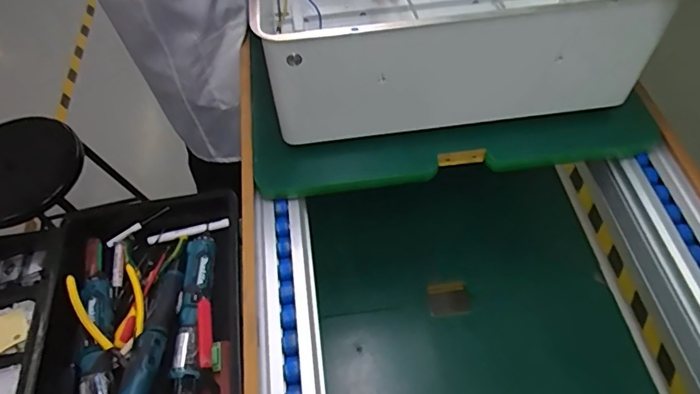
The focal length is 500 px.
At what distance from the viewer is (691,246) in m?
0.765

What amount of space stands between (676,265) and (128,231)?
2.909 ft

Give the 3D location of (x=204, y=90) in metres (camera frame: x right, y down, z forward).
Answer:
(-0.304, -0.223, 1.038)

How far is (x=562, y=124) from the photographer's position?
849 millimetres

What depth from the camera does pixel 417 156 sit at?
32.46 inches

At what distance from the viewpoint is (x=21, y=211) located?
110.3 centimetres

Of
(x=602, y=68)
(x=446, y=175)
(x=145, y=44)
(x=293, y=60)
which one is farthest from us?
(x=446, y=175)

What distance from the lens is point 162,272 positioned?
80.8cm

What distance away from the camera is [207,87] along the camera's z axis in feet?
3.401

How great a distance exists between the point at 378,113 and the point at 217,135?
46.9 cm

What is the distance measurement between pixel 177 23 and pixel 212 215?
0.359 meters

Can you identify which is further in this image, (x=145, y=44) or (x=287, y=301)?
(x=145, y=44)

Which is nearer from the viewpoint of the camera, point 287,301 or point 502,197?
point 287,301

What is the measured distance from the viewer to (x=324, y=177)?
31.68 inches

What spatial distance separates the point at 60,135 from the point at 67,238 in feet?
1.536

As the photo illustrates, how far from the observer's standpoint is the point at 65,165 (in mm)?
1177

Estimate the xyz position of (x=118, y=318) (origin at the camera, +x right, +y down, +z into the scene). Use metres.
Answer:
(-0.360, 0.188, 0.772)

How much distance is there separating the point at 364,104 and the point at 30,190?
2.817 ft

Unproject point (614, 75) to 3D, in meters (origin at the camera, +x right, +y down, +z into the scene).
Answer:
(0.414, -0.191, 0.778)

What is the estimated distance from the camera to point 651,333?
4.937 ft

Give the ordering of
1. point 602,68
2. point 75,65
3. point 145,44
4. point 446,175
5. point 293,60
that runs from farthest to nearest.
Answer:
point 75,65
point 446,175
point 145,44
point 602,68
point 293,60

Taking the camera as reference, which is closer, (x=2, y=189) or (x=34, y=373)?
(x=34, y=373)

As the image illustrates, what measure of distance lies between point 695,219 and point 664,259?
0.077 m
